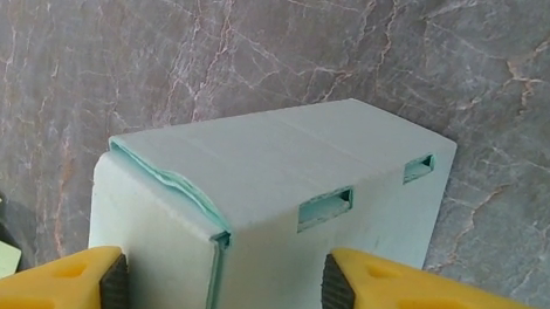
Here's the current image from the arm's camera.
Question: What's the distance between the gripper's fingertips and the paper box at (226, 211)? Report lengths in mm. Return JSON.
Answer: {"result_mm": 20}

